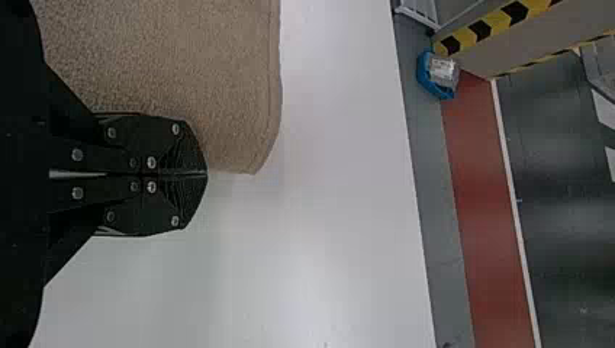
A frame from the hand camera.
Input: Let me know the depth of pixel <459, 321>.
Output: ~71.8 inches
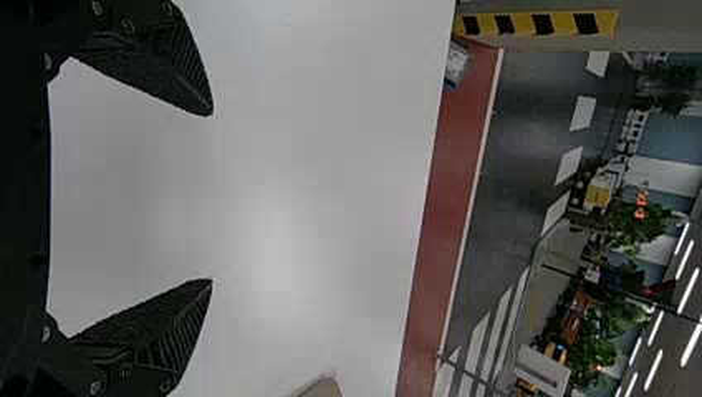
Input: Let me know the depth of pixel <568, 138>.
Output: ~224.7 inches
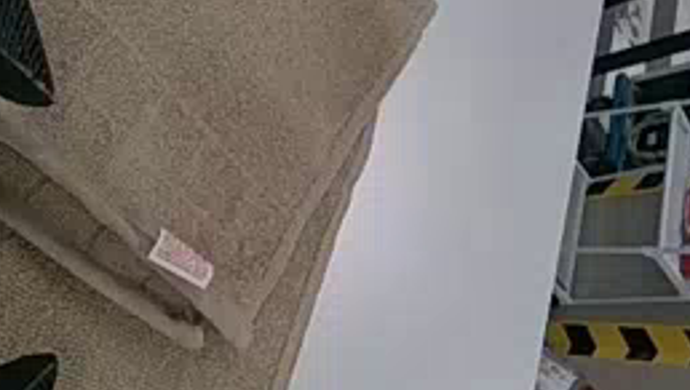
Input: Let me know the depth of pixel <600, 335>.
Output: ~82.5 inches
